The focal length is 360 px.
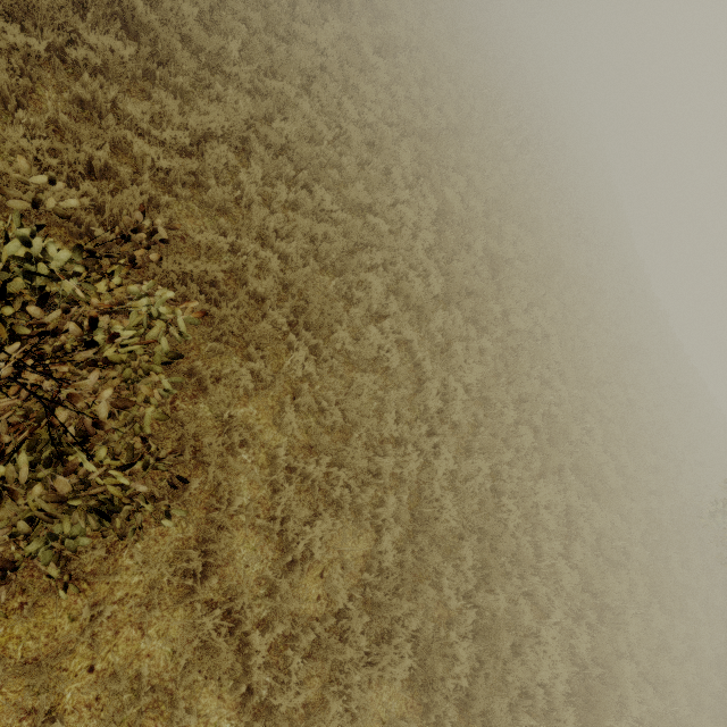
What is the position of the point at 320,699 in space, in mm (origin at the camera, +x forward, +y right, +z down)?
(4367, -512, 4033)

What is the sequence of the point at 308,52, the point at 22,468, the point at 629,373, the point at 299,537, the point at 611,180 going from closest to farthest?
the point at 22,468
the point at 299,537
the point at 308,52
the point at 629,373
the point at 611,180

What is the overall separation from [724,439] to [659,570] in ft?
67.7

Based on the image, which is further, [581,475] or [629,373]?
[629,373]

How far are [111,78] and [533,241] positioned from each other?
14521 millimetres

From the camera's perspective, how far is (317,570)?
4910 mm

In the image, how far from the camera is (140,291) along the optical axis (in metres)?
2.29

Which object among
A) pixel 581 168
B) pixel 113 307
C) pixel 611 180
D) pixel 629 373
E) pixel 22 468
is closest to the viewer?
pixel 22 468

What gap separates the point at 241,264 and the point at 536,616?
8.68 metres

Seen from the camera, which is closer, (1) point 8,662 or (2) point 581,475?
(1) point 8,662

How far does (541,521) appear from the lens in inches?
319

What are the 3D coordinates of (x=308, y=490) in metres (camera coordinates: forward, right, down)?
(5.25, -0.80, 1.83)

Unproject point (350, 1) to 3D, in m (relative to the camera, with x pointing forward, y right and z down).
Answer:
(11.86, -0.43, -11.80)

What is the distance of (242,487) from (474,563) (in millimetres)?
4423

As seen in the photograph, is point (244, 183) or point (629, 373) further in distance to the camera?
point (629, 373)

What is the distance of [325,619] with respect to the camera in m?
4.64

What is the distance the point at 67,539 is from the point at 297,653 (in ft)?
10.5

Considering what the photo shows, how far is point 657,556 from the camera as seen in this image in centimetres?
1153

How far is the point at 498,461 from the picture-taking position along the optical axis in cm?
824

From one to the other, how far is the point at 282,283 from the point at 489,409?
231 inches

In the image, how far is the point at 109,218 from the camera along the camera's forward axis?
4797 mm

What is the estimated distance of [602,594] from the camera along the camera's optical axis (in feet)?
27.1

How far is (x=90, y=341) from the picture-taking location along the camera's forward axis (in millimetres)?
1736
